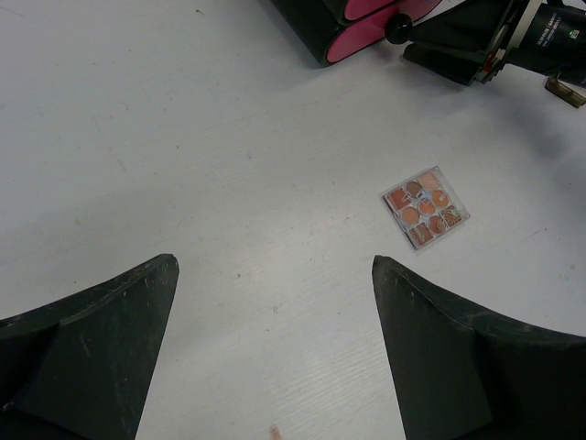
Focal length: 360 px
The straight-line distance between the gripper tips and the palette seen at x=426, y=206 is 10.8 inches.
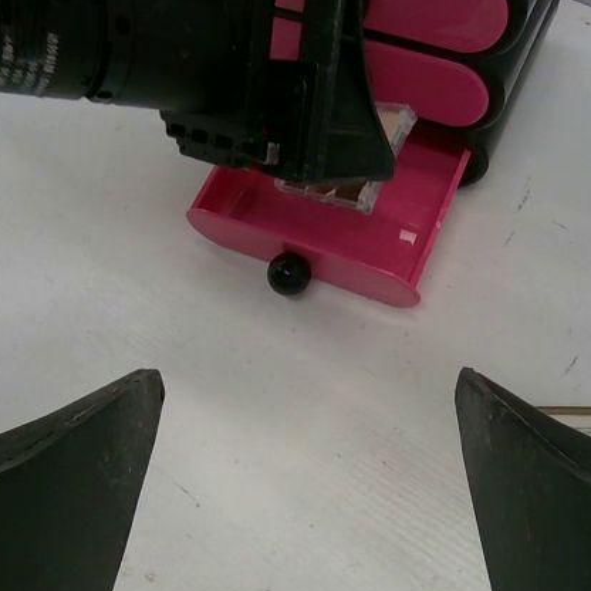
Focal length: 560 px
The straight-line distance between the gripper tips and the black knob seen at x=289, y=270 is 9.1 inches.
